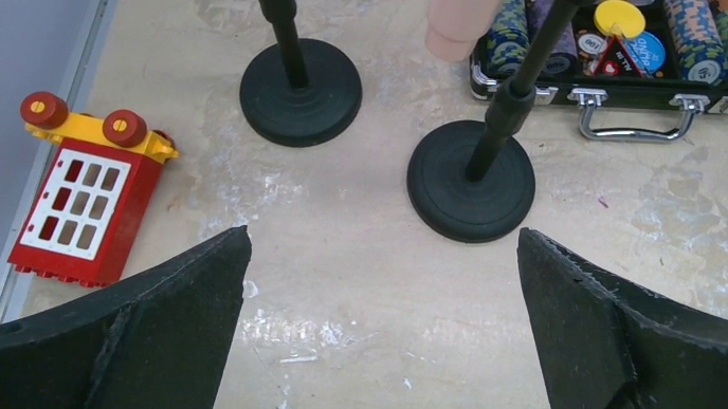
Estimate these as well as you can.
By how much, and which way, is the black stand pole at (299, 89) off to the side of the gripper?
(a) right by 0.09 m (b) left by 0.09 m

(b)

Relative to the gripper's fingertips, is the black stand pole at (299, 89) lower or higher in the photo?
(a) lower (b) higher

(b)

